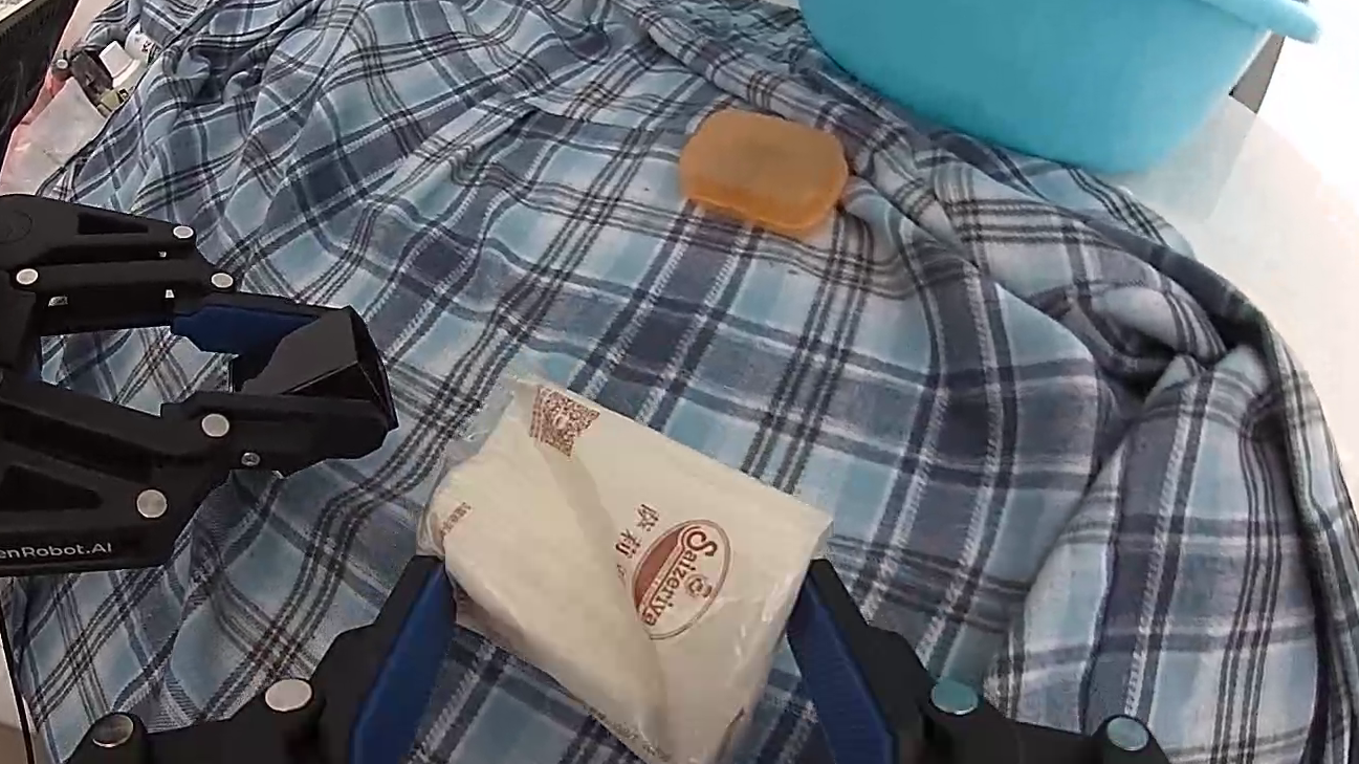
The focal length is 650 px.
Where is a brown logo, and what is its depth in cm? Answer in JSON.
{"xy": [683, 567], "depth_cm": 10.8}
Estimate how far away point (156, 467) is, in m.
0.12
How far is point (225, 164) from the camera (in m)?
0.32
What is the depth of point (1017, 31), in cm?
15.9
